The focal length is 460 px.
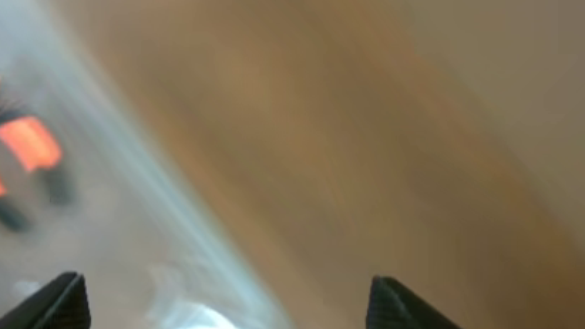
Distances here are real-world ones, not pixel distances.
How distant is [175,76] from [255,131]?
7.9 cm

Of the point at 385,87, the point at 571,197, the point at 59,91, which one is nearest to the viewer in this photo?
the point at 59,91

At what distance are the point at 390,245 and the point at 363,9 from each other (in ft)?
0.73

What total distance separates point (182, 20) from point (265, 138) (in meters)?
0.12

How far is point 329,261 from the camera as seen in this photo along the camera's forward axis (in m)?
0.40

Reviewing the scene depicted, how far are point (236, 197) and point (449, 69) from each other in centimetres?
24.9

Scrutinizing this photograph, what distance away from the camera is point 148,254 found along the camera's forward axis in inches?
12.81

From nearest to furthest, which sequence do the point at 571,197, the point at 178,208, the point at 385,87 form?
the point at 178,208 → the point at 385,87 → the point at 571,197

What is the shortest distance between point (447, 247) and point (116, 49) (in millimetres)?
348

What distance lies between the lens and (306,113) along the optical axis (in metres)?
0.41

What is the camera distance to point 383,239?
0.43 m

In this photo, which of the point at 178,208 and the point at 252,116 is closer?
the point at 178,208

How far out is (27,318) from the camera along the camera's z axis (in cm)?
6.9

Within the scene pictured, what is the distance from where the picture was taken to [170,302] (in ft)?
1.08

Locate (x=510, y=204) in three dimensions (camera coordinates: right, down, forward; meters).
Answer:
(0.221, 0.039, 0.513)

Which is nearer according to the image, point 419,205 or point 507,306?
point 419,205

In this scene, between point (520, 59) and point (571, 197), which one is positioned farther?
point (571, 197)

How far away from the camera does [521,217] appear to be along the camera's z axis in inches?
20.40

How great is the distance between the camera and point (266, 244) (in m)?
0.37

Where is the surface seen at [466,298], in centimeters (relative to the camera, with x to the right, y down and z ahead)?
(15.9, 12.4, 46.8)

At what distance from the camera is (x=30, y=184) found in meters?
0.29

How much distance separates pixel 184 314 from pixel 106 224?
86mm

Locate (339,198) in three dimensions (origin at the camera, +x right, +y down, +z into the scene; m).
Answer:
(0.039, 0.029, 0.411)
